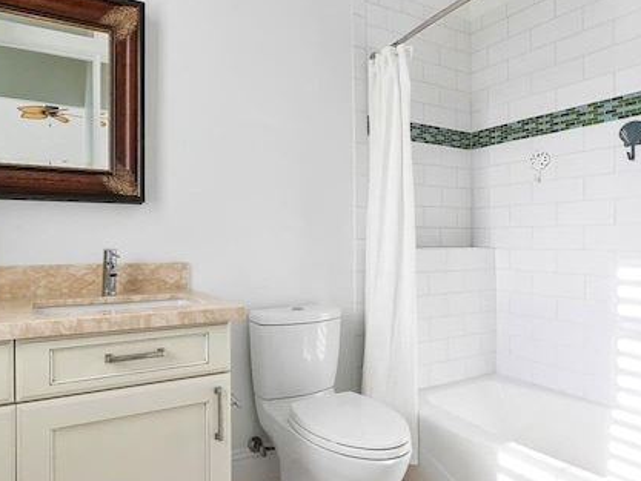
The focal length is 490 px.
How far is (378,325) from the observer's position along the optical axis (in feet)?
7.41

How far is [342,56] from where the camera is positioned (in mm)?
2384

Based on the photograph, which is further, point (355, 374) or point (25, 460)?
point (355, 374)

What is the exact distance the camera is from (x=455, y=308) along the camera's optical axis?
262 centimetres

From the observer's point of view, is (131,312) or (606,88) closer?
(131,312)

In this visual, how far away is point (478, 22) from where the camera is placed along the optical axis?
9.49 feet

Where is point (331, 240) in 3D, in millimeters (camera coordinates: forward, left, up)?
(2343, -48, 1)

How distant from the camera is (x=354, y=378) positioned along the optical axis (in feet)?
7.94

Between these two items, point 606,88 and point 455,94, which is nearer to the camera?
point 606,88

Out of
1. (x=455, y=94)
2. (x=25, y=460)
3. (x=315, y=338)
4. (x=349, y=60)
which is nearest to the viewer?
(x=25, y=460)

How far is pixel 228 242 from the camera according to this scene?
2.05m

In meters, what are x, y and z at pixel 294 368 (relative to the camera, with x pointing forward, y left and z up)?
(1.99, 0.11, -0.52)

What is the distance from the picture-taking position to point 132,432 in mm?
1297

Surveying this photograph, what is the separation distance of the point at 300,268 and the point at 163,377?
3.32ft

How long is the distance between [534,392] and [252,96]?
1.97 m

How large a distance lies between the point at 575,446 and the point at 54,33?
2751 mm

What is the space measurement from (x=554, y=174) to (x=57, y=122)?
2.26 metres

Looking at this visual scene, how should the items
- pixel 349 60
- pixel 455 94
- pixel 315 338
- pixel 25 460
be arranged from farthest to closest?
1. pixel 455 94
2. pixel 349 60
3. pixel 315 338
4. pixel 25 460

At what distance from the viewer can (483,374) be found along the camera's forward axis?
107 inches

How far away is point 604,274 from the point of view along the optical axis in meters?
2.28

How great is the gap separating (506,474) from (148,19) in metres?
2.20

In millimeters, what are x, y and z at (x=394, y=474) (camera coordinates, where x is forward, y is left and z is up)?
(1609, -238, -762)

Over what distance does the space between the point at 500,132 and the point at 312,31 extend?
1.21m
